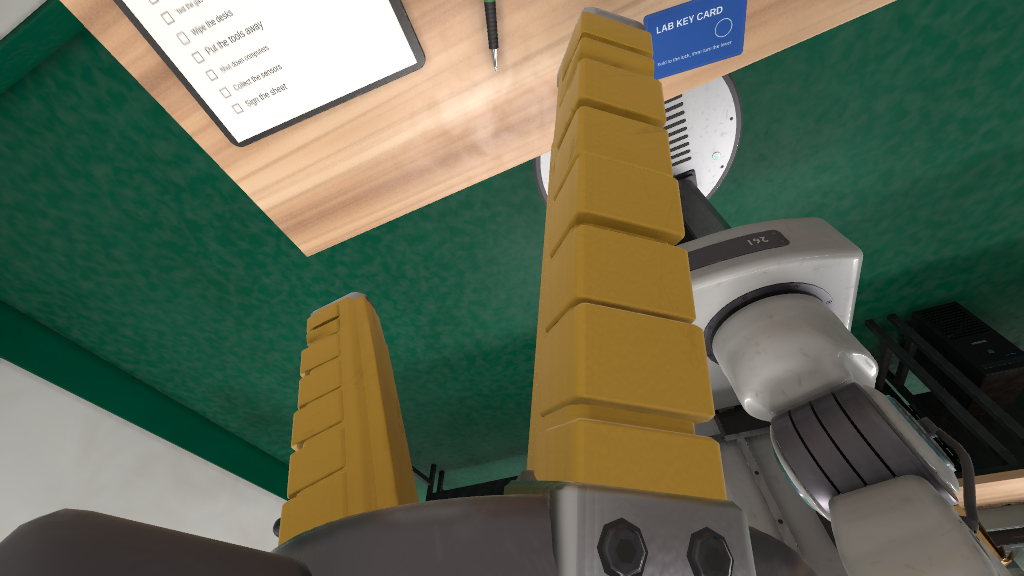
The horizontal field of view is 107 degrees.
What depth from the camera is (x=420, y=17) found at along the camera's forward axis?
33.3cm

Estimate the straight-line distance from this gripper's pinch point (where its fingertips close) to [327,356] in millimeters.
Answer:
70

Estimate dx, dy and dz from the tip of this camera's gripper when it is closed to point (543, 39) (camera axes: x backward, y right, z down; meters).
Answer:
(-0.202, 0.025, -0.216)

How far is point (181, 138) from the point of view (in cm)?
127.6

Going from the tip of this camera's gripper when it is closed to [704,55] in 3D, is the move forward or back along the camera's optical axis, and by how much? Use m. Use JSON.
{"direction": "forward", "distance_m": 0.209}

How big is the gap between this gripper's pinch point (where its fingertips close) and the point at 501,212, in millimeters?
1343

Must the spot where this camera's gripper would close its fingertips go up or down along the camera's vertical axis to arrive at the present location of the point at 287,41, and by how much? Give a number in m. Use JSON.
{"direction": "up", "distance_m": 0.212}

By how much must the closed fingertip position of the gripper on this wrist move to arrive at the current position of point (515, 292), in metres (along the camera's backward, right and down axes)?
(-1.568, 0.013, 0.028)

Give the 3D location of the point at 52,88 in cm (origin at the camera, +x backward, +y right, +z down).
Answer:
(-117.9, -141.8, -61.6)

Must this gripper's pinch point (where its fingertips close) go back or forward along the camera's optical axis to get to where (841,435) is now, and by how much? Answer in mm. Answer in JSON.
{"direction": "forward", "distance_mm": 188}

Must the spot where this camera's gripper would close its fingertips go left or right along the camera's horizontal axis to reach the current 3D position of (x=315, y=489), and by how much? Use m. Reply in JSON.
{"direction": "left", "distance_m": 0.046}

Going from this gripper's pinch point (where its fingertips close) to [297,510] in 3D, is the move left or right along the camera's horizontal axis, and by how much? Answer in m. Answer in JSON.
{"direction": "left", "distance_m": 0.049}

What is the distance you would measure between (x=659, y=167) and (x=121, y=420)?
114.77 inches

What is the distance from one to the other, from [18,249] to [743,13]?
2.54 meters

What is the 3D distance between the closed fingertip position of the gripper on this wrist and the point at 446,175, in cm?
31.6

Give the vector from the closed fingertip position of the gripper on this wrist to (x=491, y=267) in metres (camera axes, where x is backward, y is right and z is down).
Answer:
(-1.479, -0.090, -0.079)

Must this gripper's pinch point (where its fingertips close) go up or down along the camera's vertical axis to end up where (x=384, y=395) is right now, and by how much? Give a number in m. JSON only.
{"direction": "down", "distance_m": 0.037}

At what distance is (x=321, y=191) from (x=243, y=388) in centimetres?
226.8

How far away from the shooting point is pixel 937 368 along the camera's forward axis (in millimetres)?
1736

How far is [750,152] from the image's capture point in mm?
1308
